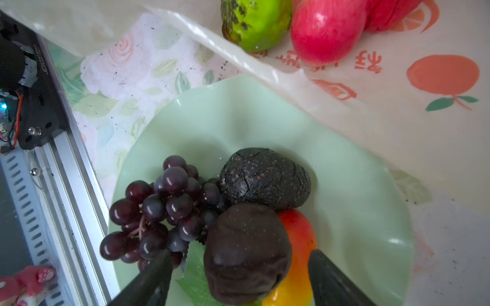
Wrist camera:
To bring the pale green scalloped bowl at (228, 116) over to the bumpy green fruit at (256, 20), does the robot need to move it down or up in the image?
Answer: up
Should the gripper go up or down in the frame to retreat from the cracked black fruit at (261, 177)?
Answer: down
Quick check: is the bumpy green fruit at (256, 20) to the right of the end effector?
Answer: yep
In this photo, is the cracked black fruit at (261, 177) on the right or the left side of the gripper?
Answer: right
